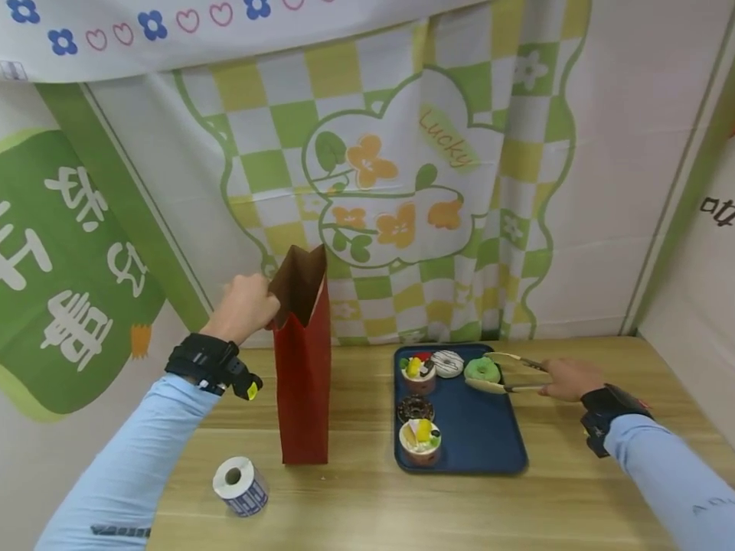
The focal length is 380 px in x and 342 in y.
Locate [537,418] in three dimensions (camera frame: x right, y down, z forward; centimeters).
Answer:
(30.6, 28.9, 70.1)

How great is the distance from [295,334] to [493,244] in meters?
0.49

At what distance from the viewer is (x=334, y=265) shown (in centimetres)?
72.0

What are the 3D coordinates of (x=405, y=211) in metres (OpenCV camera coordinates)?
(0.064, -0.122, 0.645)

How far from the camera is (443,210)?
69.0 centimetres

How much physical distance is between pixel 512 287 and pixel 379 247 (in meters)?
0.30

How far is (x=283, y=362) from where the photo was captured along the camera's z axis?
498 millimetres

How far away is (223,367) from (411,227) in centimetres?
40.8

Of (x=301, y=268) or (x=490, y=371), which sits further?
(x=490, y=371)

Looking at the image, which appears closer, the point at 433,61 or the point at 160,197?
the point at 433,61

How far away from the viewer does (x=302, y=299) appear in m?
0.68

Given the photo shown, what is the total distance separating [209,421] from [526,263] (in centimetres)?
73.3

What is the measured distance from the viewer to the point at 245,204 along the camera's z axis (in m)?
0.64

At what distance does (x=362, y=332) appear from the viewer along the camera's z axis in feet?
2.86

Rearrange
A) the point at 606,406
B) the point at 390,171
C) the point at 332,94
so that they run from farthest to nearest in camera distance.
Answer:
the point at 390,171 > the point at 332,94 > the point at 606,406

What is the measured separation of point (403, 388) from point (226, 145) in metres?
0.60

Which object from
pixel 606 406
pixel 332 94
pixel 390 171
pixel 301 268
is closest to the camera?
pixel 606 406

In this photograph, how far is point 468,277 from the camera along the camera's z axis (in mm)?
756

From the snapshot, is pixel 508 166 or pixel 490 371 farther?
pixel 490 371

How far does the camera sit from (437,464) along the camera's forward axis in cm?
65.0

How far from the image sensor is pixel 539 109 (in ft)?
1.81

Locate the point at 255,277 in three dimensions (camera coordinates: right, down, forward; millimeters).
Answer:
(-143, 3, 471)

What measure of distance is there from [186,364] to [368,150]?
417 mm
